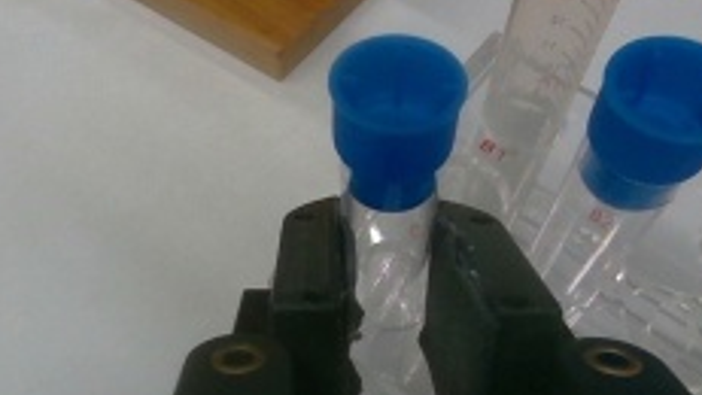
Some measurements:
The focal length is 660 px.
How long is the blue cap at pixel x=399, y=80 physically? 0.019 meters.
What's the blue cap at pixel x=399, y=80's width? 0.012 meters.
